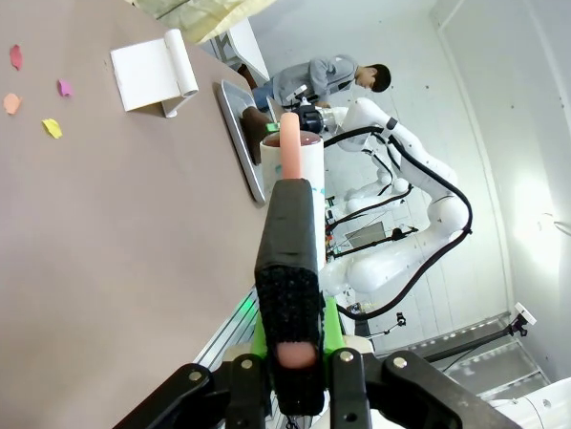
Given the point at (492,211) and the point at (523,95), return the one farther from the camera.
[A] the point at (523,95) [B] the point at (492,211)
[B]
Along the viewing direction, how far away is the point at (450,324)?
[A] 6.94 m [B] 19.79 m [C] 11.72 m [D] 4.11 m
[D]
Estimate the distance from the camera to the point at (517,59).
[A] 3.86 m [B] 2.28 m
[B]
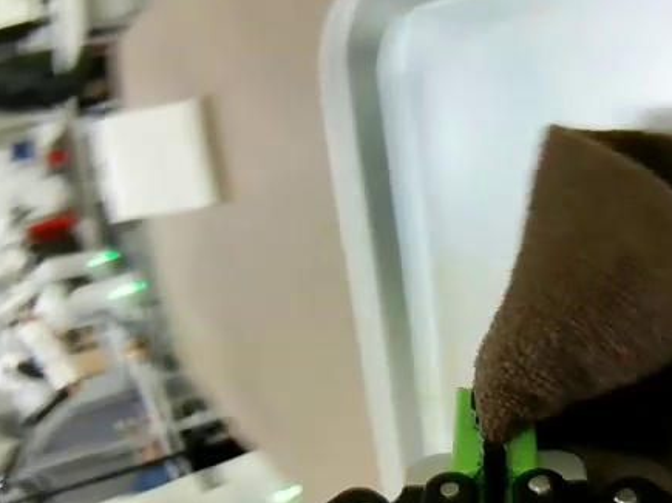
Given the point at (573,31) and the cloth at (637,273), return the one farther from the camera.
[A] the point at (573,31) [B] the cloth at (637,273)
[A]
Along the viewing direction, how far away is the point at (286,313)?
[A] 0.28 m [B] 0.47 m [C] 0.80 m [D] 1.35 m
[B]
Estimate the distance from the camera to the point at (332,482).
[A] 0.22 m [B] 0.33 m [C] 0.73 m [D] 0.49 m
[D]
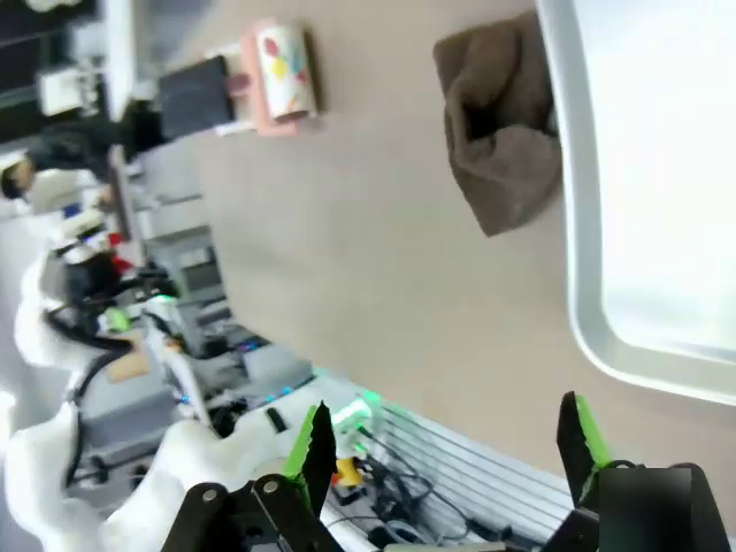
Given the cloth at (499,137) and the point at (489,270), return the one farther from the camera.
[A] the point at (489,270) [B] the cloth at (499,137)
[A]
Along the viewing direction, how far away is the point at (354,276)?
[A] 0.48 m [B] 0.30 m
[A]
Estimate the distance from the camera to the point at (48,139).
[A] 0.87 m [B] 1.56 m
[B]
